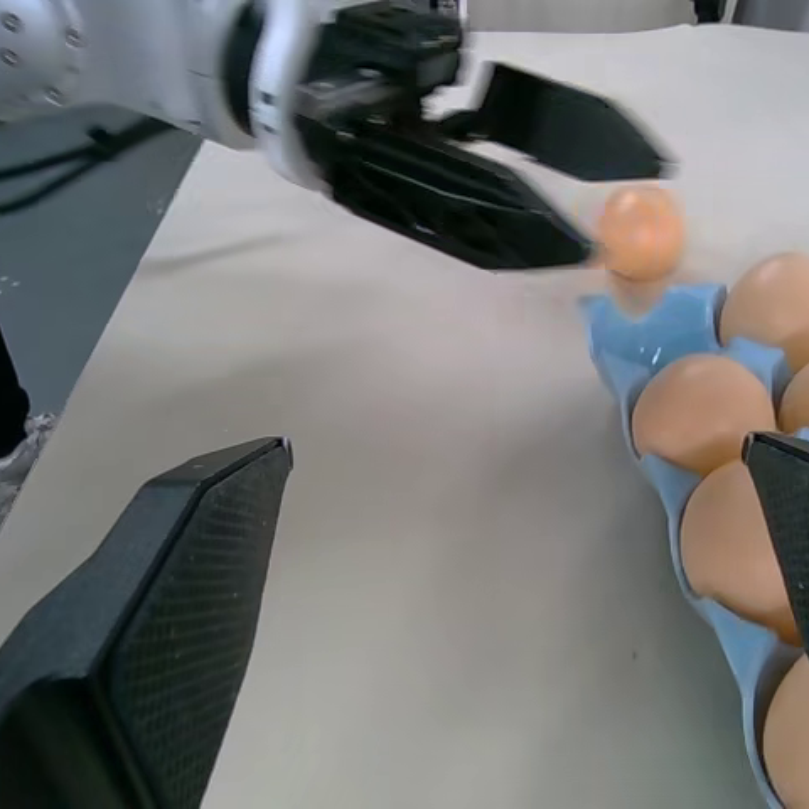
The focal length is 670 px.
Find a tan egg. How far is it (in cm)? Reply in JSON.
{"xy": [693, 417], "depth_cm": 19.1}
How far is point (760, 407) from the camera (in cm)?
19.3
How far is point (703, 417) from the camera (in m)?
0.19
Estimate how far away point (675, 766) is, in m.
0.16
